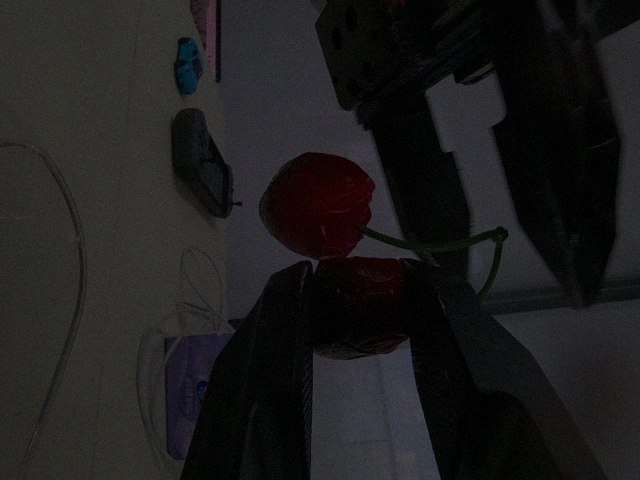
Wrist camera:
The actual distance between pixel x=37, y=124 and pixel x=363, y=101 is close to 22.1 centimetres.
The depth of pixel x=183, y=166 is 46.8 centimetres.
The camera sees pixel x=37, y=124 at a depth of 23.7 centimetres.
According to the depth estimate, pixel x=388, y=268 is 9.0 centimetres from the camera.
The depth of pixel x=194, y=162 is 46.8 centimetres.
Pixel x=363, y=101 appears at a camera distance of 11.8 centimetres.
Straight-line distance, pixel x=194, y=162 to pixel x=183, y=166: 1.4 centimetres.
